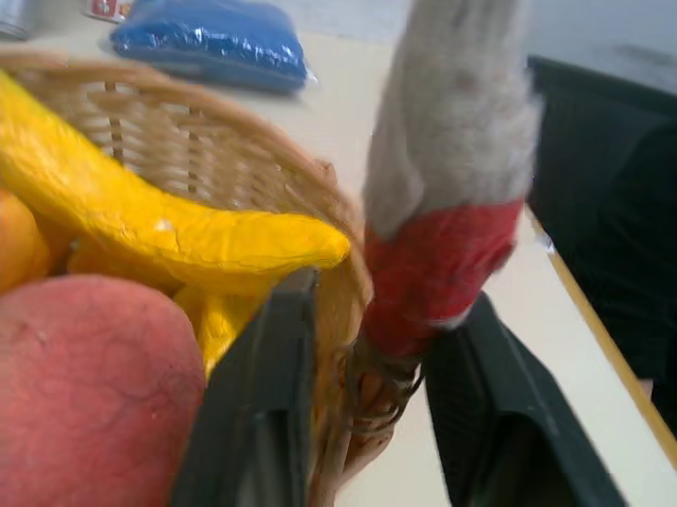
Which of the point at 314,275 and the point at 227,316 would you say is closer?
the point at 314,275

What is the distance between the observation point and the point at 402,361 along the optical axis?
0.077 meters

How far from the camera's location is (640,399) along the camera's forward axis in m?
0.267

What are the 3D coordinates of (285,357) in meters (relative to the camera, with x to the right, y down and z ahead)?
(-0.007, 0.016, 0.063)

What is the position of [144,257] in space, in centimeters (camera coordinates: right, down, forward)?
(-6.9, 0.2, 15.3)

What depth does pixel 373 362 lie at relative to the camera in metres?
0.083

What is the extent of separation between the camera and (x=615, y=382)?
0.893 feet

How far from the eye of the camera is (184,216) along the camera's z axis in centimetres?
16.1

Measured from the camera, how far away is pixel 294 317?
7.0cm

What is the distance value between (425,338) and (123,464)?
0.068 metres

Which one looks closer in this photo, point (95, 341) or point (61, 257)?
point (95, 341)

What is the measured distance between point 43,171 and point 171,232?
4.8 cm

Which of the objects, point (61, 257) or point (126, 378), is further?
point (61, 257)

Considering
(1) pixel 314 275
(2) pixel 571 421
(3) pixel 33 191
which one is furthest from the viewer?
(3) pixel 33 191

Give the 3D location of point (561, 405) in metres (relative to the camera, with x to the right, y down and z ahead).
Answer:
(0.034, 0.023, 0.062)

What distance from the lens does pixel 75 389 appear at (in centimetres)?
9.0

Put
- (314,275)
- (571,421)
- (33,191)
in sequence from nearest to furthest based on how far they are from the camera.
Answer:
(571,421)
(314,275)
(33,191)

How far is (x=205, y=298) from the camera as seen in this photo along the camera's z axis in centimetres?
15.9

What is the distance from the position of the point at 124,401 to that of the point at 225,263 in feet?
0.215

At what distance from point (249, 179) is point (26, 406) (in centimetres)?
12.9

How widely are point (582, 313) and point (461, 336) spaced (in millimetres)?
301

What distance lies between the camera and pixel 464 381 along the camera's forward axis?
0.208 feet

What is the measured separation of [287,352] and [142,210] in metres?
0.120
